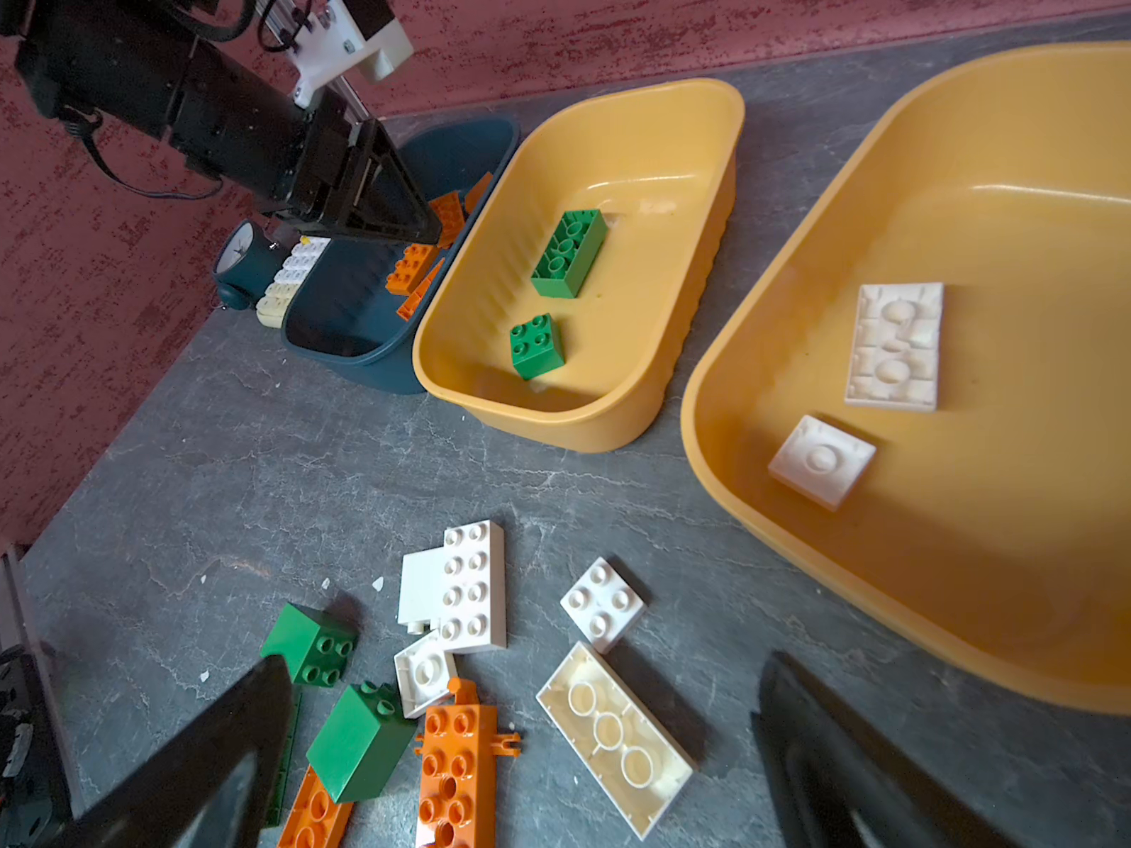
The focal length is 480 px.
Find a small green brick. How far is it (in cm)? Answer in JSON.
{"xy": [535, 344], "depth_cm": 32.2}
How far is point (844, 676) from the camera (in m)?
0.195
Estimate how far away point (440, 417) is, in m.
0.366
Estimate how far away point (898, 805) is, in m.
0.065
